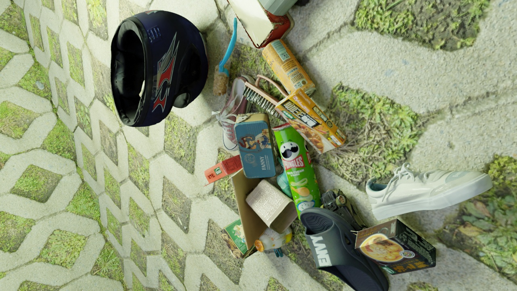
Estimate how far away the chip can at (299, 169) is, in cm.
88.9
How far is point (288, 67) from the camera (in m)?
0.800
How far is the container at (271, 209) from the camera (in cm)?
97.5
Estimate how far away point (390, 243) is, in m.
0.715
